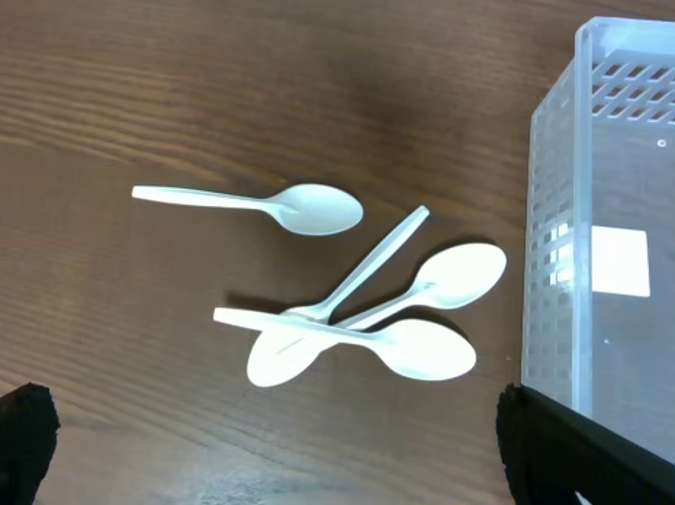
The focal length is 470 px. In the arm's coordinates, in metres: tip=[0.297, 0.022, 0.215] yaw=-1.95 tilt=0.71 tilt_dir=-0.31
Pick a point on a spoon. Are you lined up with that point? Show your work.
Spoon: pixel (427, 353)
Where the gripper would land if it went straight down: (285, 381)
Gap right in the image ≈ 0.091 m
Gap up in the image ≈ 0.019 m
Image right, in the arm's axes = (cos(yaw), sin(yaw)) = (cos(-1.95), sin(-1.95)) = (-0.370, -0.929)
Image up, in the arm's axes = (-sin(yaw), cos(yaw)) = (0.929, -0.370)
Move = gap right · image right + gap up · image up = 0.091 · (-0.370, -0.929) + 0.019 · (0.929, -0.370) = (-0.016, -0.092) m
New position = tip + move = (0.297, 0.022) + (-0.016, -0.092) = (0.281, -0.070) m
Length of the move = √((-0.016)² + (-0.092)²) = 0.093 m
Lined up (within 0.02 m)? 0.093 ≥ 0.02, so no
